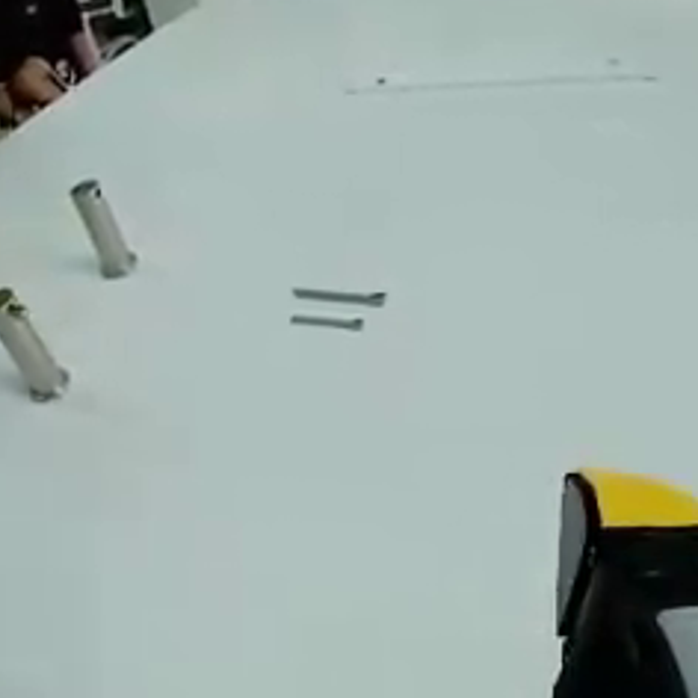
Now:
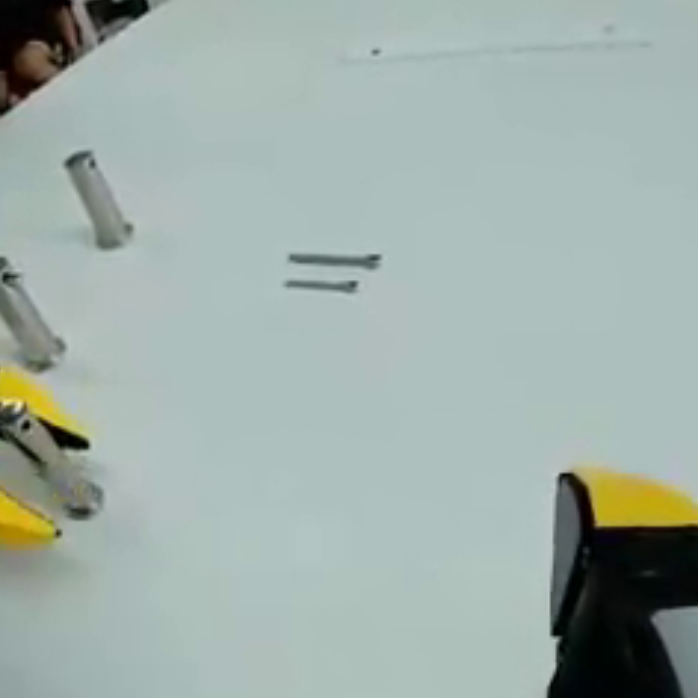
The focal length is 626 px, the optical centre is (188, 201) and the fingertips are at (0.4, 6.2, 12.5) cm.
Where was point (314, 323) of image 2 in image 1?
[318, 358]
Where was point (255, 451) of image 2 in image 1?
[258, 485]
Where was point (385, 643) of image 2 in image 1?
[383, 670]
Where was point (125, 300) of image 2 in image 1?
[130, 329]
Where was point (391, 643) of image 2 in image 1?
[389, 670]
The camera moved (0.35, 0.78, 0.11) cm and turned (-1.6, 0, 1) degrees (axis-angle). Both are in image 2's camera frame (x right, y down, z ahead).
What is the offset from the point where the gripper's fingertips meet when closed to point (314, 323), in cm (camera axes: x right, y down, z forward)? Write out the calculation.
Match in image 1: (318, 358)
Lens distortion: too large to triangulate
Estimated depth ≈ 28.9 cm
Right of the camera ≈ 5.9 cm
Down from the camera ≈ 5.8 cm
Offset = (right, down, depth) − fingertips = (5.9, 5.8, 28.9) − (0.4, 6.2, 12.5) = (5.5, -0.4, 16.4) cm
Is that point where the fingertips would close? no
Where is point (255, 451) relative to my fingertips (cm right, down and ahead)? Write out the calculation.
Match in image 1: (258, 485)
Lens distortion: too large to triangulate
Estimated depth ≈ 23.7 cm
Right of the camera ≈ 2.7 cm
Down from the camera ≈ 10.0 cm
Offset = (right, down, depth) − fingertips = (2.7, 10.0, 23.7) − (0.4, 6.2, 12.5) = (2.3, 3.8, 11.2) cm
Is that point where the fingertips would close? no
